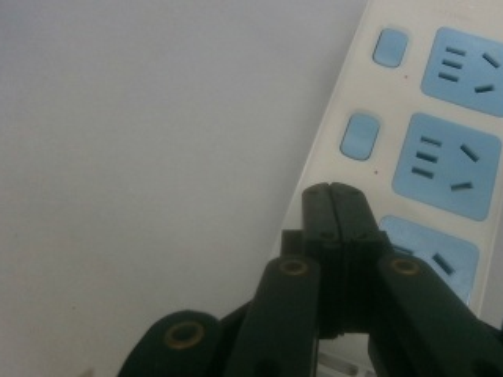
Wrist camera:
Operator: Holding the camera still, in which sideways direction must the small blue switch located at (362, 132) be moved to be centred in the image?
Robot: left
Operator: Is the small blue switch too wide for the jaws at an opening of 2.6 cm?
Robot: Nope.
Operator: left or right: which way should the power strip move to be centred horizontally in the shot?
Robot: left
